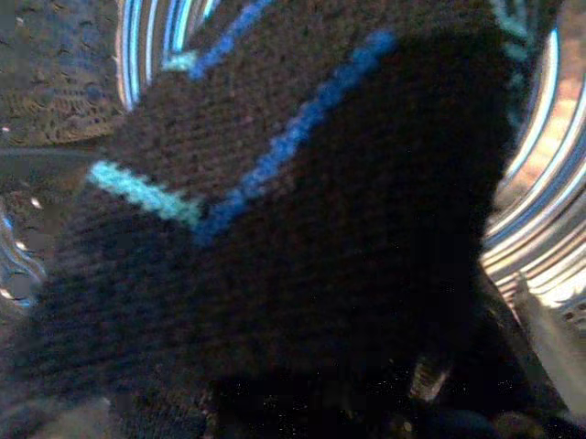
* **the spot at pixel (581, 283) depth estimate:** 38.7 cm
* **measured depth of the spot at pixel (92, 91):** 38.4 cm
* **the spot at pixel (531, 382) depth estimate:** 6.2 cm
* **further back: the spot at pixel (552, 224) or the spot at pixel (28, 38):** the spot at pixel (552, 224)
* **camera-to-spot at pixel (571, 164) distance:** 38.9 cm
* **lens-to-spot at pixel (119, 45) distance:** 38.7 cm
